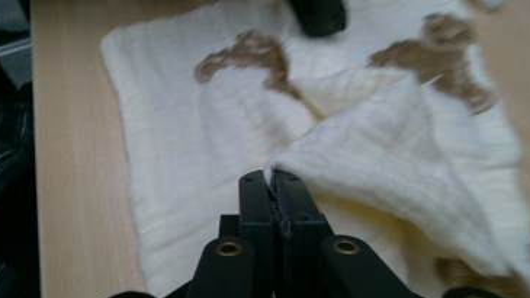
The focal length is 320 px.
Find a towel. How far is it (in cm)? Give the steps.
Location: (218, 119)
Edge pixels: (128, 160), (517, 160)
Size in the image = 517 - 128 = 389 px
True size ≈ 19.7 cm
Distance = focal length * true size / size in the image = 320 * 19.7 / 389 = 16.2 cm
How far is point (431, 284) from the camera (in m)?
0.114
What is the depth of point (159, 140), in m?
0.177
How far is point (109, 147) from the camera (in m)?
0.178
